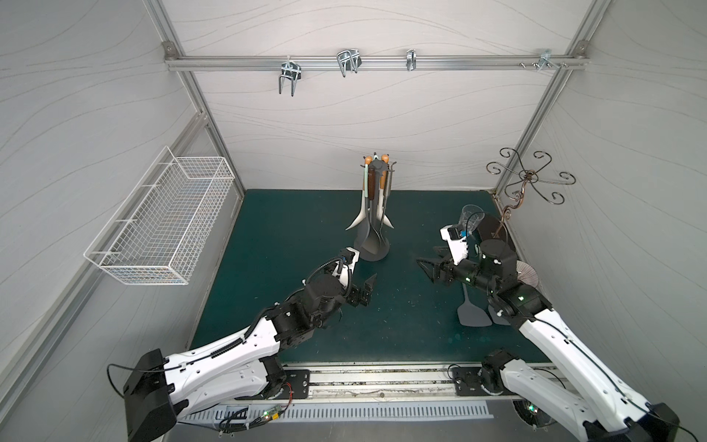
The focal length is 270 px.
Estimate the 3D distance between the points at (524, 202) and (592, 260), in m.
0.24
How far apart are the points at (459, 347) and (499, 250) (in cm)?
41.5
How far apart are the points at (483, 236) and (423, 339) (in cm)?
47.7
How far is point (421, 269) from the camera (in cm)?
70.3
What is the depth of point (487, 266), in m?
0.57
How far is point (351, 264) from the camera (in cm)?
63.6
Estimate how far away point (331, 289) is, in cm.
55.2
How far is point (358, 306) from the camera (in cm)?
67.1
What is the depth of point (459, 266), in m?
0.64
